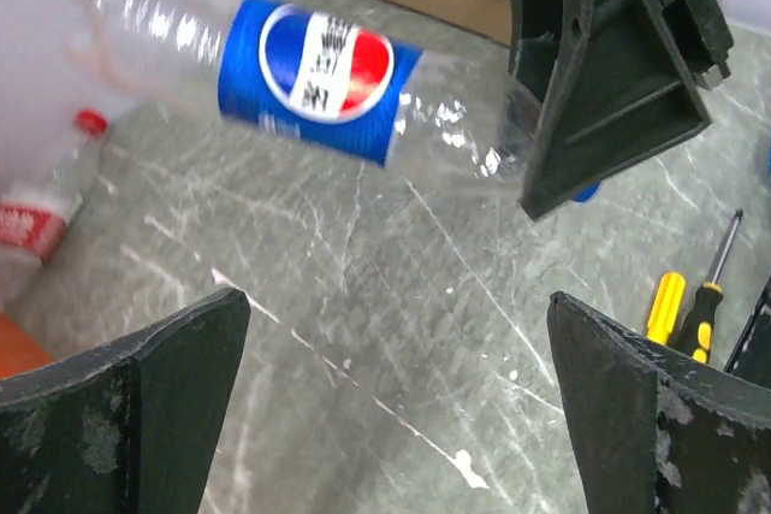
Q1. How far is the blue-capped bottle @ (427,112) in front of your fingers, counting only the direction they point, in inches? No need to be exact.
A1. 4 in.

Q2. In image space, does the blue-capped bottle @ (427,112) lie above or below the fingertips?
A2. Above.

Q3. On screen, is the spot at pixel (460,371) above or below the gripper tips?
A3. Below.

